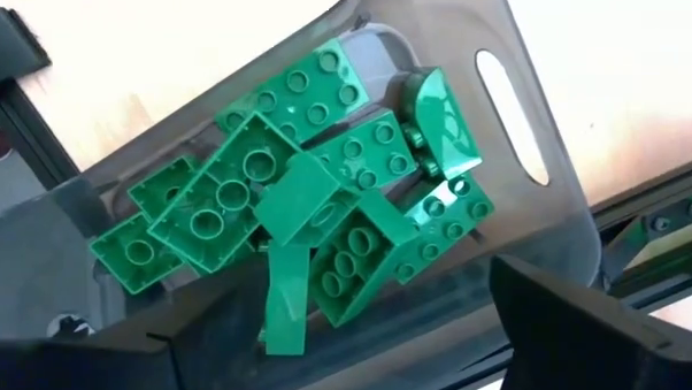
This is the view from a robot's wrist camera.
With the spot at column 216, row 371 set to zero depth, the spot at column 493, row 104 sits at 124 mm.
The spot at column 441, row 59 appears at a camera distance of 188 mm.
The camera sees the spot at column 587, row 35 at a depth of 191 mm.
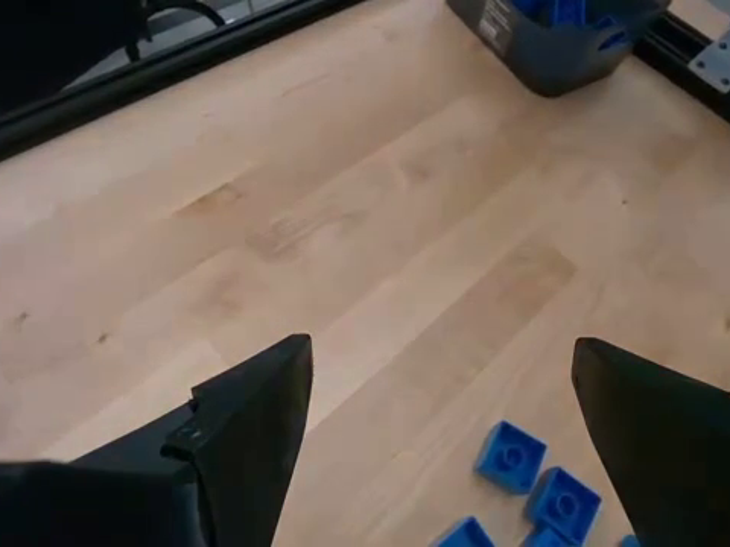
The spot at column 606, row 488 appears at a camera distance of 312 mm.
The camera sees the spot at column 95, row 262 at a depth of 348 mm.
